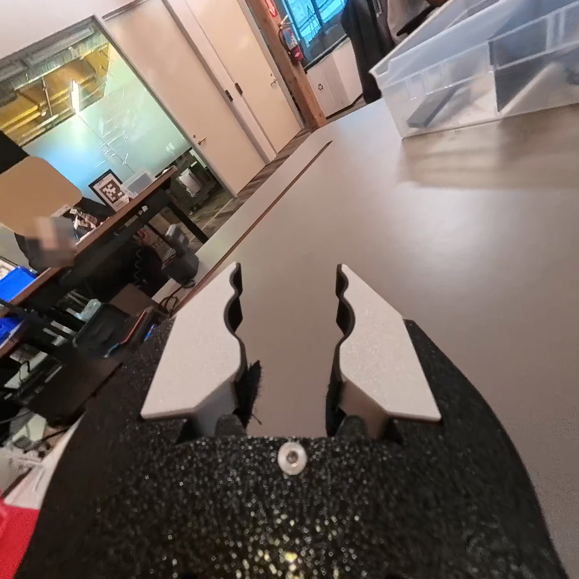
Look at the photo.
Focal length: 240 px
please estimate depth for pixel (226, 8) Answer: 361.6 cm
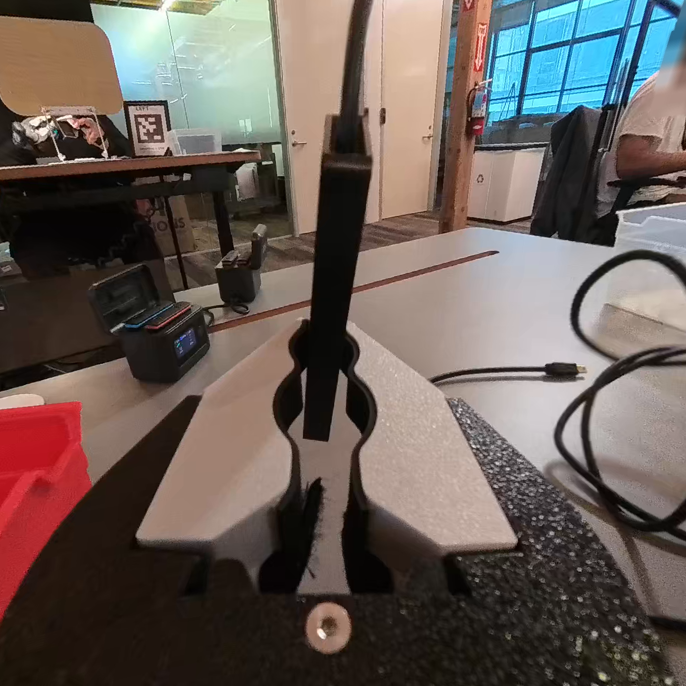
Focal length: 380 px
please estimate depth for pixel (0, 312) Answer: 40.8 cm
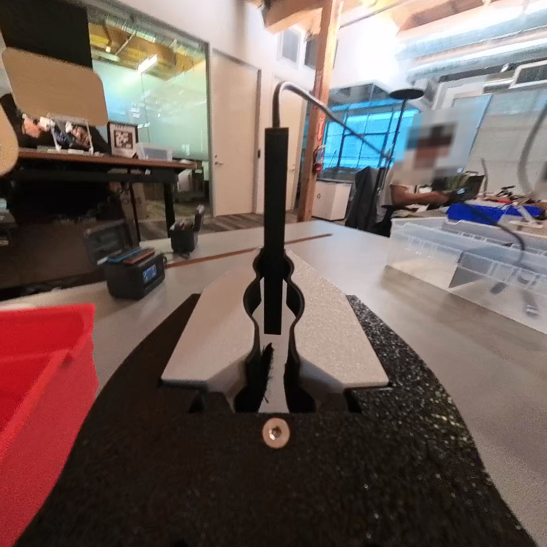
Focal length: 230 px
please estimate depth for pixel (337, 216) Answer: 478.7 cm
